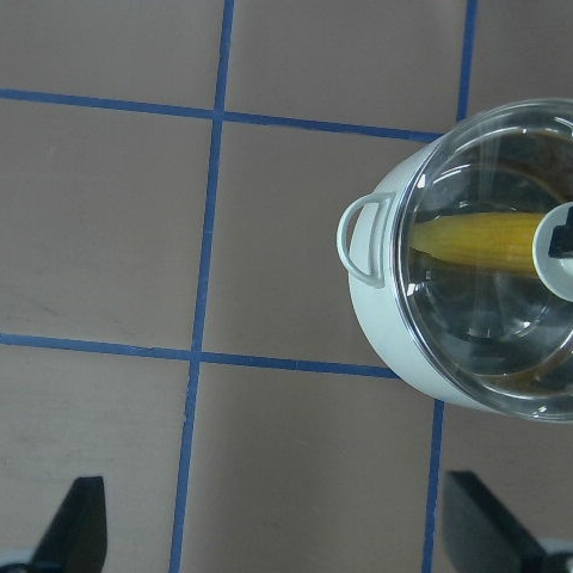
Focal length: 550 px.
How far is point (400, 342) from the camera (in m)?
0.44
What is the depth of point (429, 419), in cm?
53.6
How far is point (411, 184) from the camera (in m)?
0.41
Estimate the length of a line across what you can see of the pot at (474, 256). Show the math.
Physical span ≈ 21.8 cm
Opposite edges: (470, 119), (470, 406)
Span in the image = 406 − 119 = 287 px
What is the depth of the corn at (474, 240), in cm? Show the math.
Physical span ≈ 4.4 cm
Opposite edges: (471, 266), (478, 213)
Span in the image = √((478 − 471)² + (266 − 213)²) = 53 px
Distance = focal length × physical span / span in the image = 550 × 4.4 / 53 = 45.7 cm
